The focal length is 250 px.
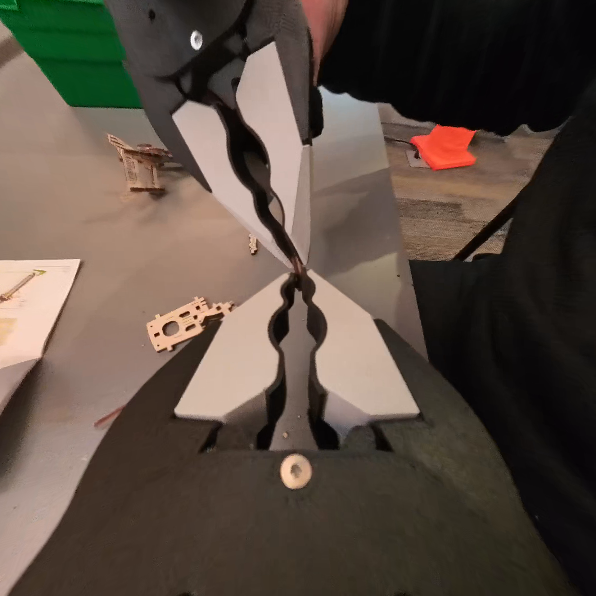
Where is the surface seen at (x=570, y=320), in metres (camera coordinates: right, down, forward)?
(0.141, 0.012, 0.129)

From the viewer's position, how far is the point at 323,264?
0.813 ft

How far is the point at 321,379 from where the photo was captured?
2.83 inches

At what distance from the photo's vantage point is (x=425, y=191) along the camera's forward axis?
1383mm

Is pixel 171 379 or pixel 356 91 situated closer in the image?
pixel 171 379

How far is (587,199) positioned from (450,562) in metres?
0.20

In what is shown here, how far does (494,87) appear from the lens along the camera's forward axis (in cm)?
21.0

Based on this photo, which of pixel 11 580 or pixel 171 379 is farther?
pixel 11 580

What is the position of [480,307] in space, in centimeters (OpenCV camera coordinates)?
(13.3, 0.7, 18.1)

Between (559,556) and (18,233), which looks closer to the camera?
(559,556)

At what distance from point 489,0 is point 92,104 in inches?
17.43

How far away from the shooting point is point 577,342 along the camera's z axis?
124 mm

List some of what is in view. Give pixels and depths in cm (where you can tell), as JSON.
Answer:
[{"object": "grey table", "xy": [129, 232], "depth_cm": 24.7}, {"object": "partly built wooden model", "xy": [142, 166]}, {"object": "green bin", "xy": [71, 55], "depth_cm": 28.6}, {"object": "instruction sheet", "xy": [29, 306], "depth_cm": 20.1}]

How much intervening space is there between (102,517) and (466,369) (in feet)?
0.70

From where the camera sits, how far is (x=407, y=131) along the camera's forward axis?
1.67 meters

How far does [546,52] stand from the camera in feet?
0.63

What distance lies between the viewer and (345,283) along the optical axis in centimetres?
23.9

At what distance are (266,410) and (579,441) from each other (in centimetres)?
14.8
